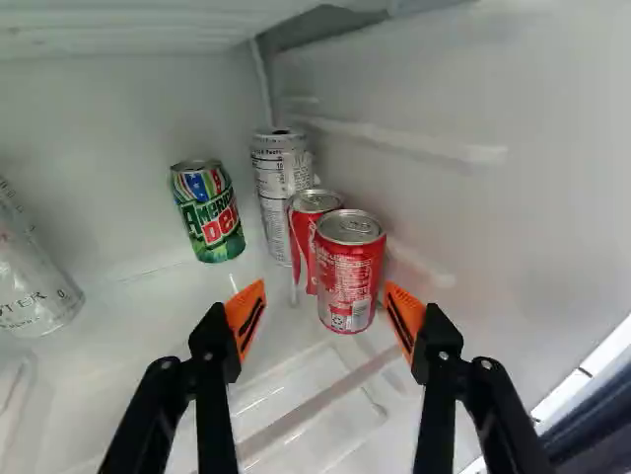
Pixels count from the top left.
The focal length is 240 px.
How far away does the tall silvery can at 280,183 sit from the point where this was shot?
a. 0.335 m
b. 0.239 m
b.
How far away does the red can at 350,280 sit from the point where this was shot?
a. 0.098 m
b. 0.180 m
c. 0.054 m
b.
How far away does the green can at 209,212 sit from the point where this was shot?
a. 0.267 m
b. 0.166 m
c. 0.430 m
a.
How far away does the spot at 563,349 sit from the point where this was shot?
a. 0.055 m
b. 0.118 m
b.
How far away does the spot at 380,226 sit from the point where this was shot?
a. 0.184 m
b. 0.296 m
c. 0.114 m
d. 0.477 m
a.
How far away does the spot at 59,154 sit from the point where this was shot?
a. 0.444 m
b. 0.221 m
b.
